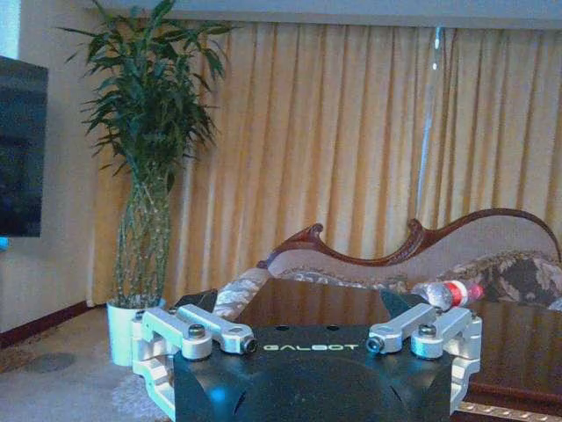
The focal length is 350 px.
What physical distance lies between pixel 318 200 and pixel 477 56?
5.053ft

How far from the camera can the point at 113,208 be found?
2751mm

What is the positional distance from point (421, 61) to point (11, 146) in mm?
2642

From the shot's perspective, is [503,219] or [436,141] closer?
[503,219]

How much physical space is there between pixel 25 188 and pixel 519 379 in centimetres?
226.8

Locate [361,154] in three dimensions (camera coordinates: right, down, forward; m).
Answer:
(0.579, -0.453, 2.549)

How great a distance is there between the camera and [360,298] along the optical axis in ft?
2.583

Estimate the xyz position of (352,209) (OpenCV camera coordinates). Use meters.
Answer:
(0.518, -0.045, 2.566)

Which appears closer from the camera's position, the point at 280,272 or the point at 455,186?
the point at 280,272

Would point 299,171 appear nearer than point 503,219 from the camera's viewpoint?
No

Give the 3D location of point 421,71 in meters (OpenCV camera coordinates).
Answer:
(1.006, -1.041, 2.485)

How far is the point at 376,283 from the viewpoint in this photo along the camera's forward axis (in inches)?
71.16

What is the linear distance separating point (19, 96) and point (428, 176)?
256.4cm

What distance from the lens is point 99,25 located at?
2604 mm

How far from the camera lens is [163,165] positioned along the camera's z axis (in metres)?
2.047

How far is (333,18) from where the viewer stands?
243.1 cm

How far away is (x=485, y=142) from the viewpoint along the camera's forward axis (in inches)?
97.52

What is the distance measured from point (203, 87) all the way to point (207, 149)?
46.3 cm

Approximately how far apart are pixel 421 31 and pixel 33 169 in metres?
2.680

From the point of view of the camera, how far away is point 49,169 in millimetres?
2304

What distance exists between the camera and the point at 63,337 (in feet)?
7.451
